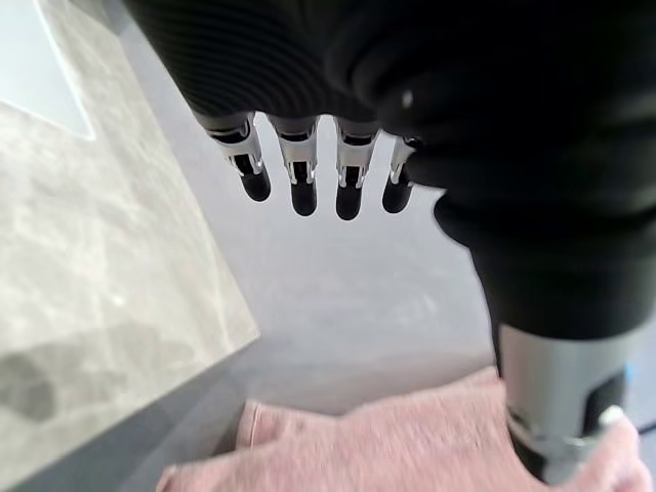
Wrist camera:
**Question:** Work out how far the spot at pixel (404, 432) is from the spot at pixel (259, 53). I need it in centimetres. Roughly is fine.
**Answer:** 28 cm

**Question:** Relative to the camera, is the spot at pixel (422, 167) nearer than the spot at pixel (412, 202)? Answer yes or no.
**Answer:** yes

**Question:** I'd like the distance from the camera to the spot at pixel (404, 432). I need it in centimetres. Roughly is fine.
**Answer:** 27 cm

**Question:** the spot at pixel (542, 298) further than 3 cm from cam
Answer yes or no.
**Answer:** yes

